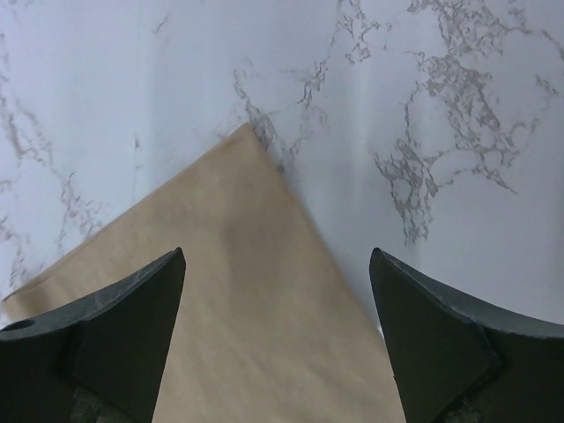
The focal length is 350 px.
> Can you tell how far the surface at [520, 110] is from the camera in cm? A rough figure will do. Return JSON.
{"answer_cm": 16}
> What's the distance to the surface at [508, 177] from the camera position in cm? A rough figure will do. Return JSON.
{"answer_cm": 17}
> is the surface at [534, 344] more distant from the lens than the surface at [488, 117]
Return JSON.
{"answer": false}
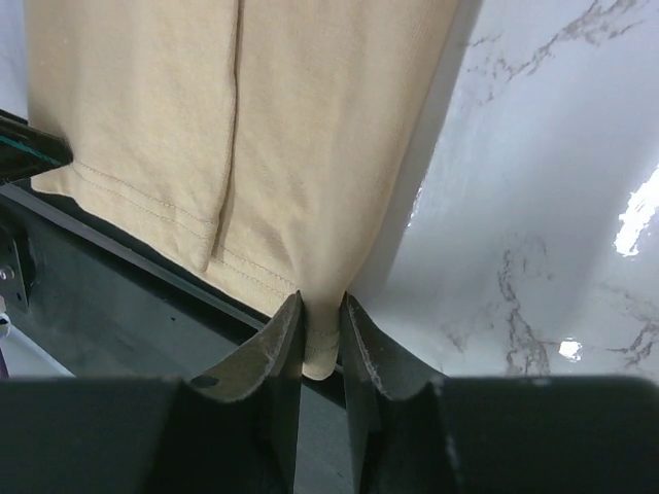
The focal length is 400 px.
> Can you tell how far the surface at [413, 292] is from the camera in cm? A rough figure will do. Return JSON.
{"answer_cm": 14}
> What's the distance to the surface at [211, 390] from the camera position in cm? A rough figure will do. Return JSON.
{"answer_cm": 6}
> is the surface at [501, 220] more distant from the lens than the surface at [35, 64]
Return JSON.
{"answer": false}
